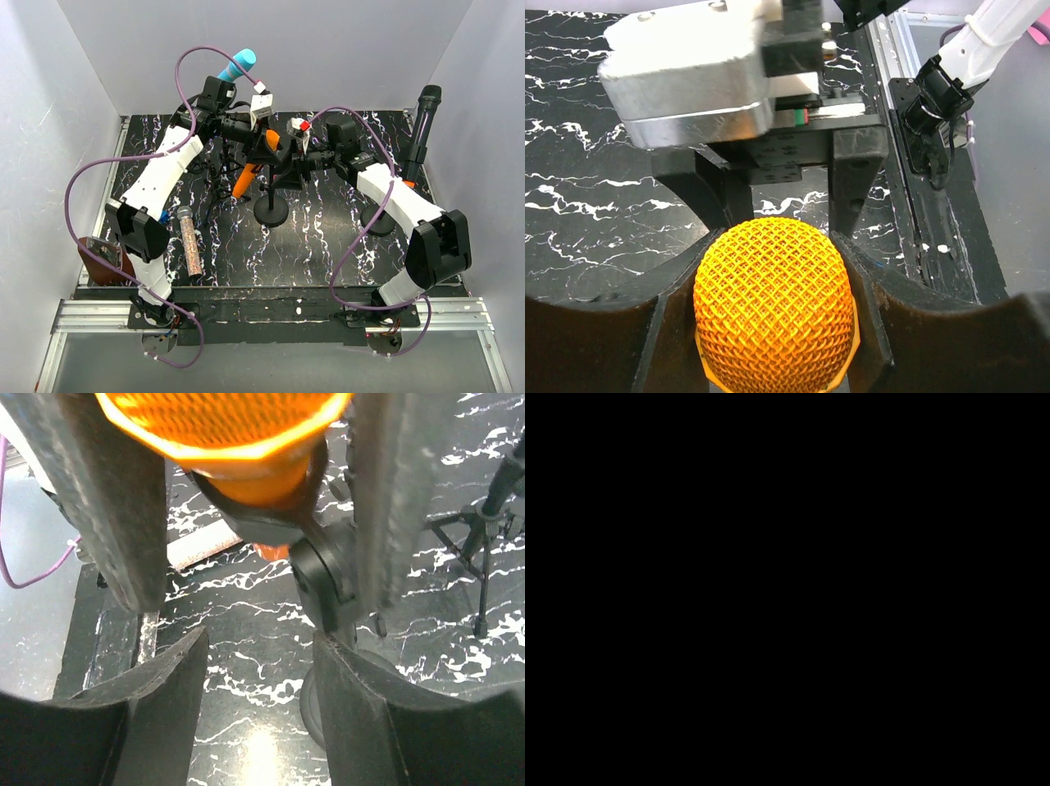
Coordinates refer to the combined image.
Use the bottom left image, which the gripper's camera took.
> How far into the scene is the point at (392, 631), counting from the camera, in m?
0.367 meters
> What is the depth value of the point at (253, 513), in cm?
9.3 centimeters
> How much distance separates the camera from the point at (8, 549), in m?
0.631 meters
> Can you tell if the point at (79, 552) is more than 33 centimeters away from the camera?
Yep
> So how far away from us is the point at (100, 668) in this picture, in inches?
17.8 inches
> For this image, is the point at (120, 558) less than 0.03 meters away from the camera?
Nope
